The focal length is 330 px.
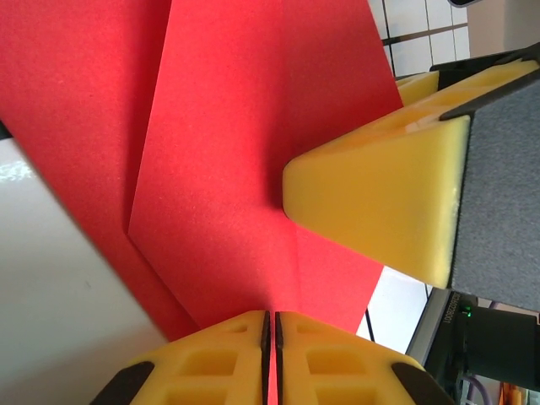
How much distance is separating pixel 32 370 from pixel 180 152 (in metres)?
0.054

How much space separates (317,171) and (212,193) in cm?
2.7

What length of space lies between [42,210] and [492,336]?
349mm

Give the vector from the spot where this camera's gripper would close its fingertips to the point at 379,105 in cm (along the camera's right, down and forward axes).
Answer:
(3.1, -6.3, 0.4)

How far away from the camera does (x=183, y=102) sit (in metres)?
0.079

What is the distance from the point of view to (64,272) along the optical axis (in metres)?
0.069

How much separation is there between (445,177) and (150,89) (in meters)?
0.066

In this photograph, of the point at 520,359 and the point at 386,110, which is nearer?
the point at 386,110

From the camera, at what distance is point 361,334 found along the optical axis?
0.576 ft

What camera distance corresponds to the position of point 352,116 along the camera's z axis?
96 mm

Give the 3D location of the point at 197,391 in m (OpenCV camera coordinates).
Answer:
(-0.013, 0.033, 0.059)

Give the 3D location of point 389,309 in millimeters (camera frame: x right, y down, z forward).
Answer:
(75, 65, 207)

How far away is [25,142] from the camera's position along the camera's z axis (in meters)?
0.063

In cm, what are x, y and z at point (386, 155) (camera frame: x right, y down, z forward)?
(2.4, -1.0, 6.7)

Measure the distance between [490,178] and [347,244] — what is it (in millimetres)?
31

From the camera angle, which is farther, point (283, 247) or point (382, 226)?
point (283, 247)

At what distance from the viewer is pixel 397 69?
221 mm

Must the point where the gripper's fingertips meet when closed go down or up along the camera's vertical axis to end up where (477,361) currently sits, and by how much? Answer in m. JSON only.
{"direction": "down", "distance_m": 0.105}

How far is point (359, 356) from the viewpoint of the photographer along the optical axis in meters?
0.068

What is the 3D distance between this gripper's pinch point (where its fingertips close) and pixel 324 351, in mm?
25

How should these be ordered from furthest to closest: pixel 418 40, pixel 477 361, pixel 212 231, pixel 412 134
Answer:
pixel 477 361 > pixel 418 40 > pixel 212 231 > pixel 412 134

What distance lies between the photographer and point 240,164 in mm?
87

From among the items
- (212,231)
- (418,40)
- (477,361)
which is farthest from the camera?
(477,361)

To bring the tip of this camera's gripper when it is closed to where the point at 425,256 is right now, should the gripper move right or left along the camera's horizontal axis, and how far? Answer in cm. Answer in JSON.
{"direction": "right", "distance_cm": 3.0}

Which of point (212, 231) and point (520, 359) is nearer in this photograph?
point (212, 231)

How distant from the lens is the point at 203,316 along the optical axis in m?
0.090
